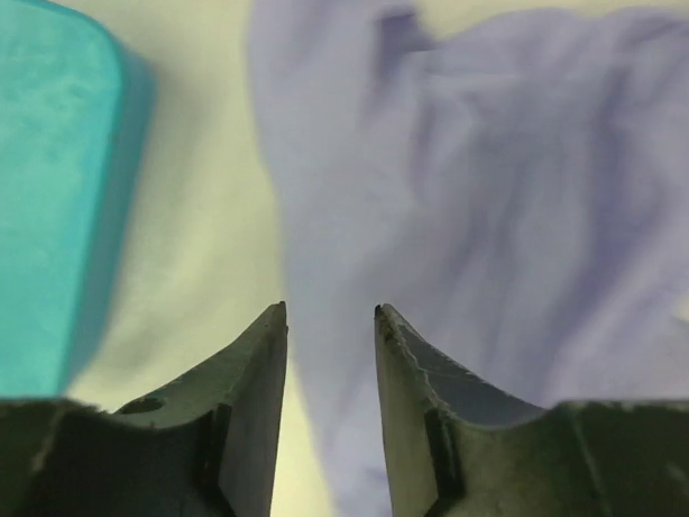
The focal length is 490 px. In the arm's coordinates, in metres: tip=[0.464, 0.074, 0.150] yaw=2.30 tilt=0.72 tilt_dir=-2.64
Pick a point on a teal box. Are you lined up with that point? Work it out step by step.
Teal box: pixel (8, 89)
Going straight down, the gripper lands at: (297, 262)
Error right in the image ~ -0.113 m
Error up in the image ~ 0.074 m
Image right, in the arm's axes = (cos(yaw), sin(yaw)) = (cos(2.30), sin(2.30)) = (-0.666, 0.746)
Image up, in the arm's axes = (-sin(yaw), cos(yaw)) = (-0.746, -0.666)
Move = error right * image right + error up * image up = -0.113 * (-0.666, 0.746) + 0.074 * (-0.746, -0.666) = (0.020, -0.134) m
New position = tip + move = (0.464, 0.074) + (0.020, -0.134) = (0.484, -0.060) m
Distance to move = sqrt(0.020**2 + (-0.134)**2) = 0.135 m
Lined up (within 0.02 m)? 0.135 >= 0.02, so no
